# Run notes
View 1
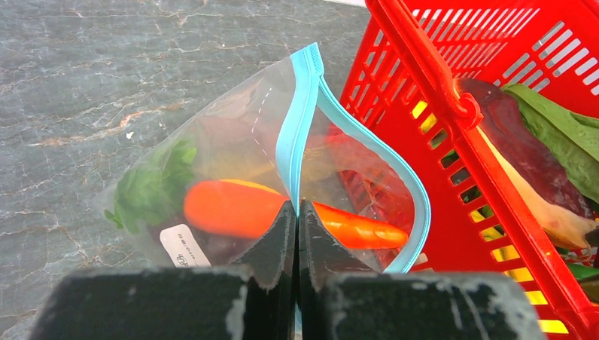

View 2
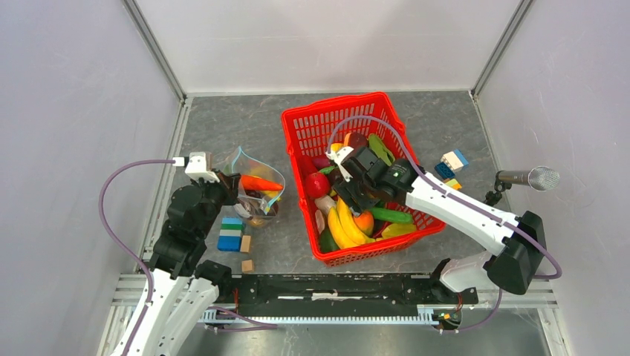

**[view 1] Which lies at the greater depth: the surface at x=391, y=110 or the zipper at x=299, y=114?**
surface at x=391, y=110

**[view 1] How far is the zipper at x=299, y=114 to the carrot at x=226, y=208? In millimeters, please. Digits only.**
123

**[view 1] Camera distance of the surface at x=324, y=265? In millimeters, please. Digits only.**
79

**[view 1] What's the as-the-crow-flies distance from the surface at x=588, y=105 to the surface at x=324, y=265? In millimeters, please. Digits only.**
484

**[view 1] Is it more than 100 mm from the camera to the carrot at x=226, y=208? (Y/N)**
Y.

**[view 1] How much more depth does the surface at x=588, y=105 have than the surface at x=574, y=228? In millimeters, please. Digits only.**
67

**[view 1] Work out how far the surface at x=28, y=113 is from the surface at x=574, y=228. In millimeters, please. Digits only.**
611

